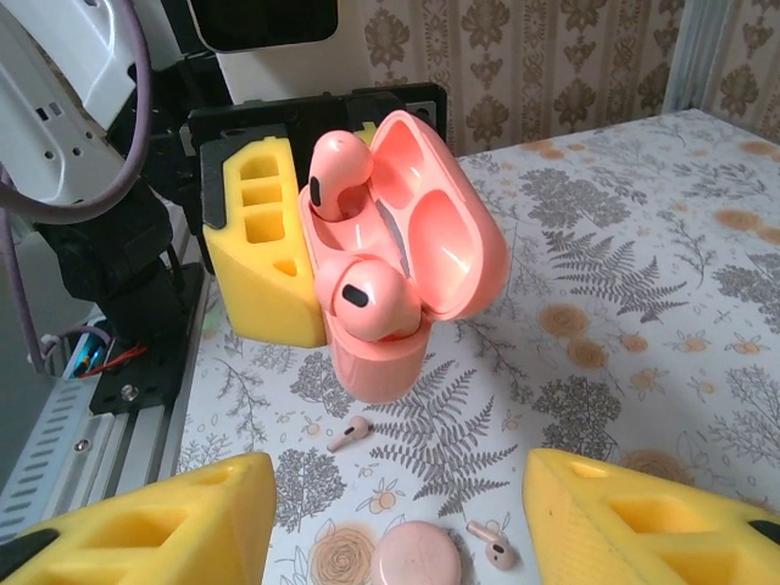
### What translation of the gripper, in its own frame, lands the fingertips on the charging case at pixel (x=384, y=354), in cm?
Left 0.3 cm, up 2.1 cm and forward 1.1 cm.

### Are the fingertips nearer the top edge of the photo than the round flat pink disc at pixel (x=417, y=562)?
Yes.

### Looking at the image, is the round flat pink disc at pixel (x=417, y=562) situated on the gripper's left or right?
Right.

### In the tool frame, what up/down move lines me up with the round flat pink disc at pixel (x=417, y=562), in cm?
Down 17.7 cm.

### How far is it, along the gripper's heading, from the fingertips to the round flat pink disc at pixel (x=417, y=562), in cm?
10.6 cm.

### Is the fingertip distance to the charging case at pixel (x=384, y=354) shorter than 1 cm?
No.

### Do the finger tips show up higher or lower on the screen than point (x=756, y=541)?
Higher.

